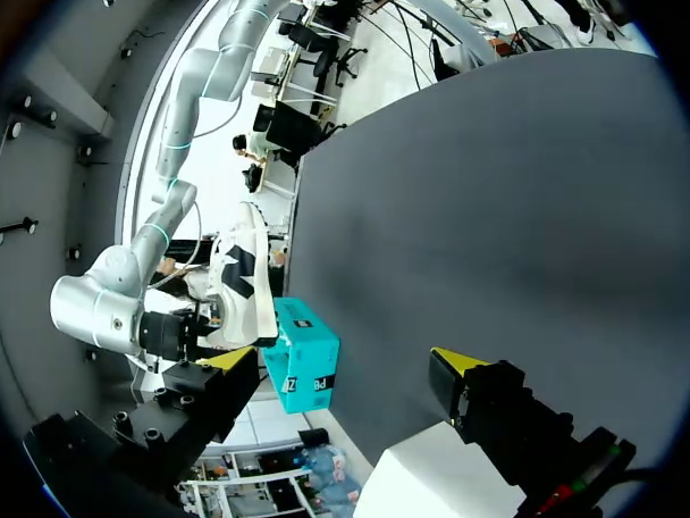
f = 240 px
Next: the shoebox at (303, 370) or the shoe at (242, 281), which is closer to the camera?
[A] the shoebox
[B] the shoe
[B] the shoe

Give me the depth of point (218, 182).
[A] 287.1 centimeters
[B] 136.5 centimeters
[A] 287.1 centimeters

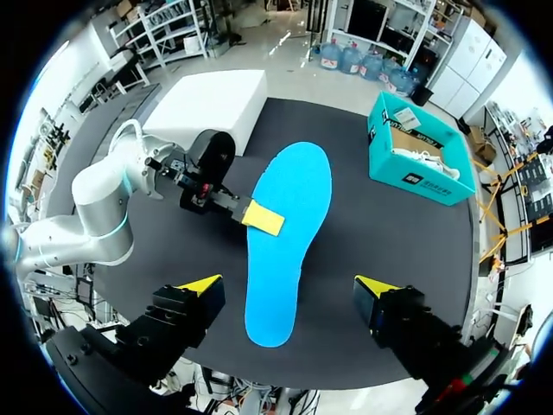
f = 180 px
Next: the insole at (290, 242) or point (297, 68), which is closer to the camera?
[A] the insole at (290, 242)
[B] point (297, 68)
[A] the insole at (290, 242)

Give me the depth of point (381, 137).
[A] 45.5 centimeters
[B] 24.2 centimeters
[A] 45.5 centimeters

